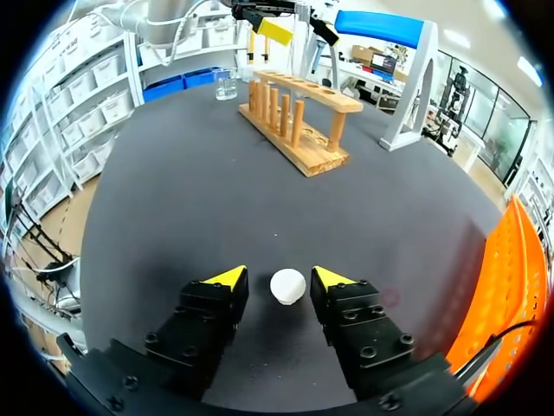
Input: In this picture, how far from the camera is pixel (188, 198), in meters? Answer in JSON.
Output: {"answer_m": 0.180}
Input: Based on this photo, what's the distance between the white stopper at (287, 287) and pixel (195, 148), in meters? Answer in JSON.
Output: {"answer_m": 0.237}
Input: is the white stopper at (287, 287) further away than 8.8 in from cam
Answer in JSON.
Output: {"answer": false}
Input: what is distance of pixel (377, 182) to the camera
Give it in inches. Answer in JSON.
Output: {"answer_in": 8.2}
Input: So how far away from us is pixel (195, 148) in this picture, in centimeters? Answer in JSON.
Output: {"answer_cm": 24.7}
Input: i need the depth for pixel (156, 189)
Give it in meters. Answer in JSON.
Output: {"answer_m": 0.189}
